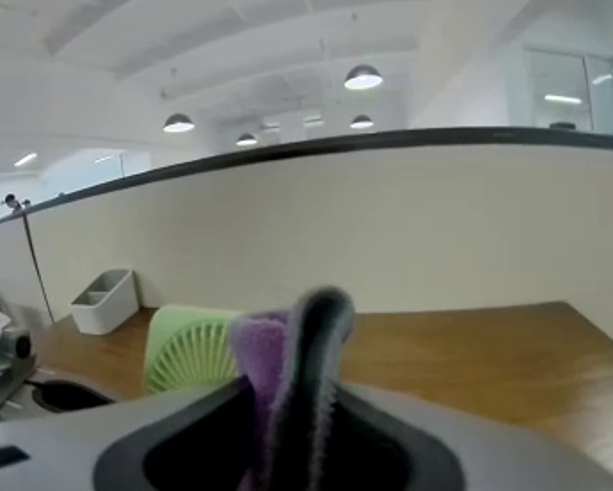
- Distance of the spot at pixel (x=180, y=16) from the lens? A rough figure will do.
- Approximately 116 inches
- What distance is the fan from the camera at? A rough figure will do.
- Approximately 6 inches
